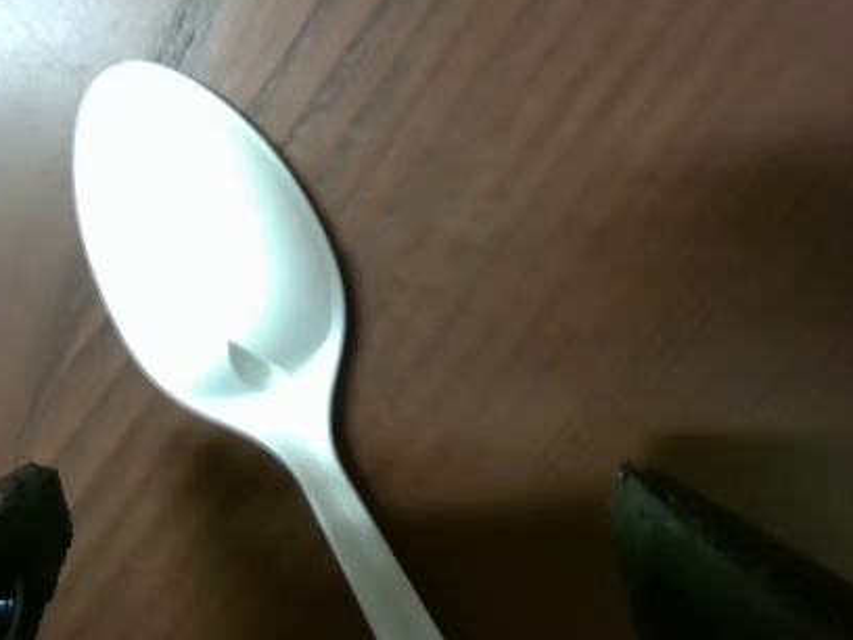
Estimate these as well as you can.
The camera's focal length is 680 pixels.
For pointing at the white handle at column 383, row 590, the required shift in the wrist image is down.
The three-part move needed to put the fingertips on the spoon at column 208, row 249 is 2 cm to the left, 3 cm up and 3 cm forward.
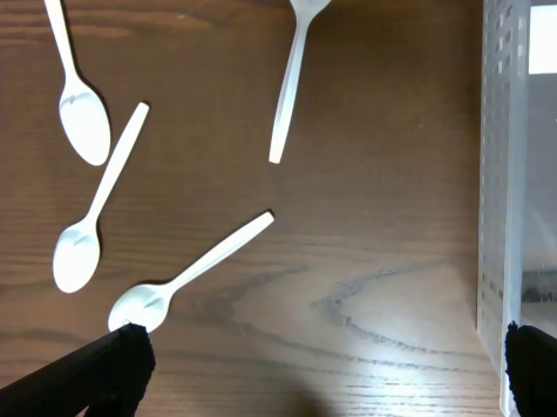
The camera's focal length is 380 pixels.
The three-part move needed to put the fingertips on the white plastic spoon at column 85, row 122 is 19 cm to the left, 1 cm up and 22 cm forward.
